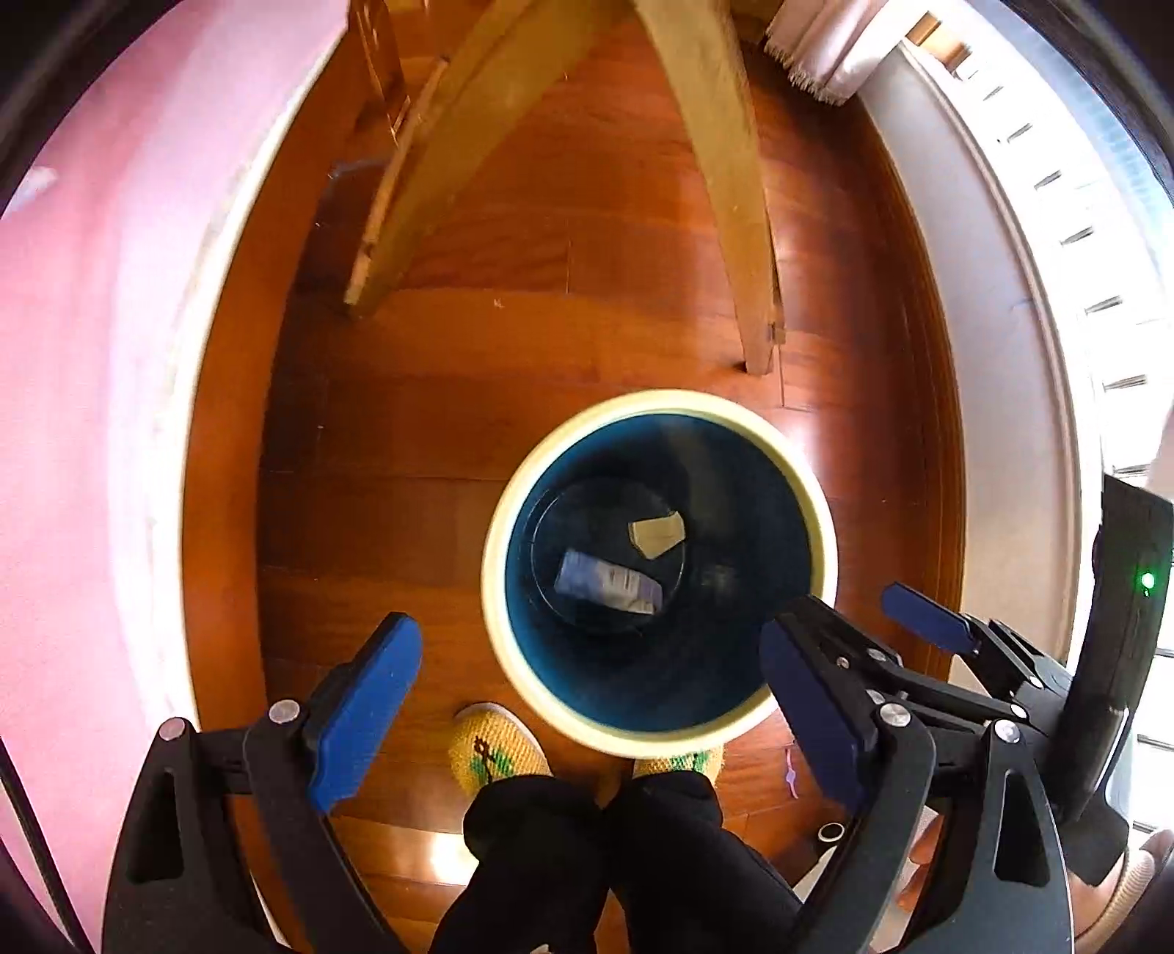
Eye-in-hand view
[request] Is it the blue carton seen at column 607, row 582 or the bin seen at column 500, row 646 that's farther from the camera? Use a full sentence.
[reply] When the blue carton seen at column 607, row 582 and the bin seen at column 500, row 646 are compared by camera distance, the farther is the blue carton.
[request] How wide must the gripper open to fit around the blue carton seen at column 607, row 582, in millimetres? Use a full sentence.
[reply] For the blue carton seen at column 607, row 582, the width is 50 mm.
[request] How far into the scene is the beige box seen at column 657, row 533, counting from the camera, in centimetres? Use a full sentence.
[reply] Measured from the camera, the beige box seen at column 657, row 533 is 50.8 cm away.
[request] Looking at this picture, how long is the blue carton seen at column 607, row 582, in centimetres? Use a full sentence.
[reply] Based on the photo, the length of the blue carton seen at column 607, row 582 is estimated at 12.7 cm.
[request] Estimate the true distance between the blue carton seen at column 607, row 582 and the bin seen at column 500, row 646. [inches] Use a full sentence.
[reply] The distance of the blue carton seen at column 607, row 582 from the bin seen at column 500, row 646 is about 10.3 in.
